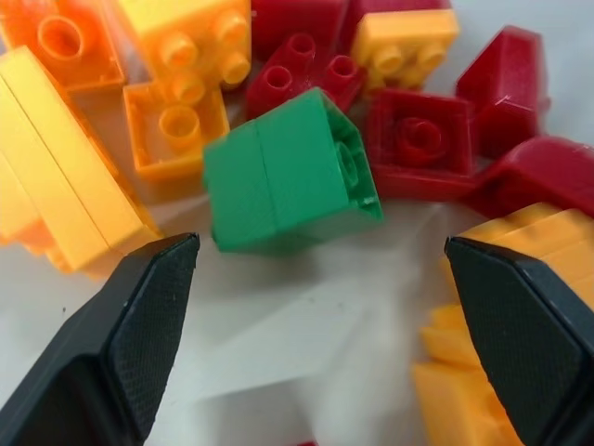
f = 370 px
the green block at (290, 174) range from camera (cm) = 9.4
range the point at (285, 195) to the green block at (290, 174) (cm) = 0.6
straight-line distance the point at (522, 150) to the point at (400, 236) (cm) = 4.5
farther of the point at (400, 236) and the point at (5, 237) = point at (400, 236)
